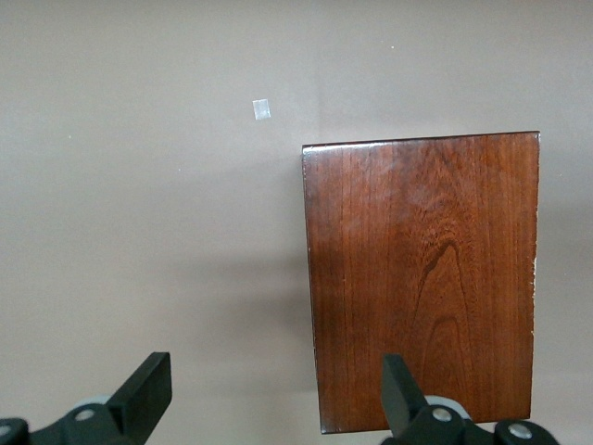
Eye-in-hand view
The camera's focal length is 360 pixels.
Where does the block @ 421,224 sit, left or right, with respect to the gripper?
right

Teleop question: on the wrist feed, do I drive up or down to aim at the block @ 421,224?
up

Along the approach direction, how far is the block @ 421,224 past the fingertips? A rough figure will do.
23 centimetres

